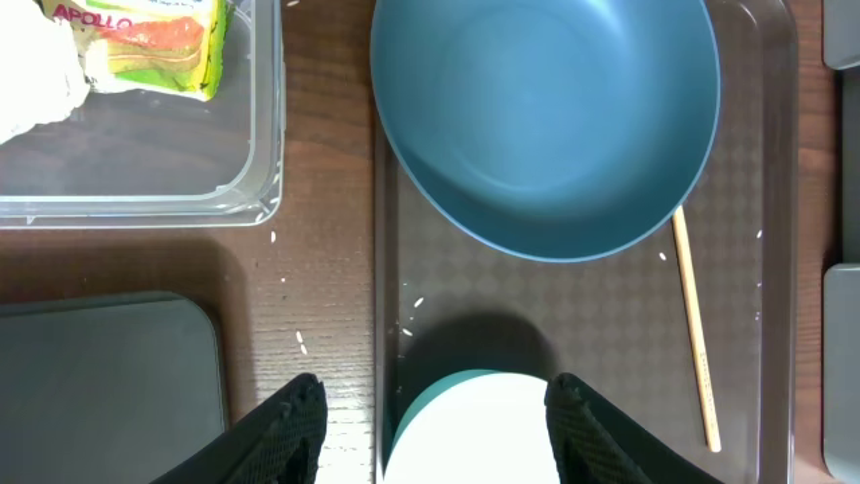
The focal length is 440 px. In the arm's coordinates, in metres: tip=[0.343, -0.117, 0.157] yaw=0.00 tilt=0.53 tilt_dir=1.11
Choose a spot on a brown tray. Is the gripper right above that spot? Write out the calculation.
Brown tray: at (515, 315)
Spot straight below the gripper: (358, 303)
Error right in the image ≈ 0.097 m
Error up in the image ≈ -0.009 m
Image right, in the arm's axes = (cos(yaw), sin(yaw)) = (cos(0.00), sin(0.00)) = (1.000, 0.000)
Image up, in the arm's axes = (-sin(yaw), cos(yaw)) = (0.000, 1.000)
Move = error right × image right + error up × image up = 0.097 × (1.000, 0.000) + (-0.009) × (0.000, 1.000) = (0.097, -0.009) m
Goal = tip + move = (0.343, -0.117) + (0.097, -0.009) = (0.440, -0.126) m
Distance to move = √(0.097² + (-0.009)²) = 0.097 m
Lined up (within 0.02 m)? 0.097 ≥ 0.02, so no
